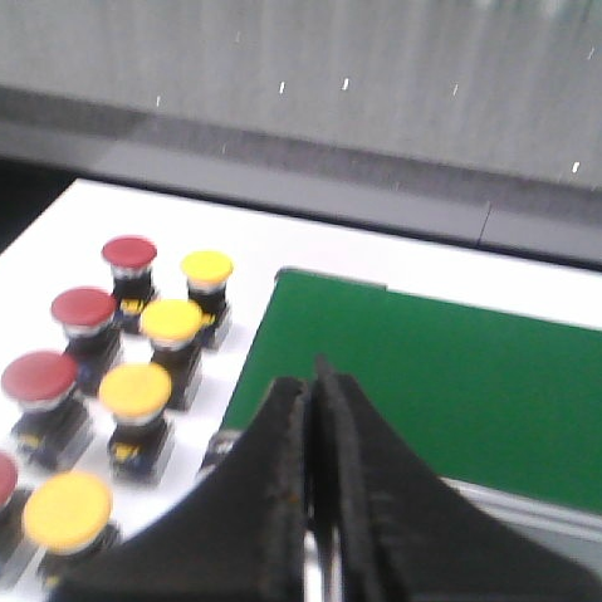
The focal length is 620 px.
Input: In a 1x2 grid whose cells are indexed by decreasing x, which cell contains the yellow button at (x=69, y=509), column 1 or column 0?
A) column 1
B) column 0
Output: A
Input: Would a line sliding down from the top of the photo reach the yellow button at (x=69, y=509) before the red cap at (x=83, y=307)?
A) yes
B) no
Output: B
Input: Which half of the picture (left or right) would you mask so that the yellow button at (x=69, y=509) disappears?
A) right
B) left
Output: B
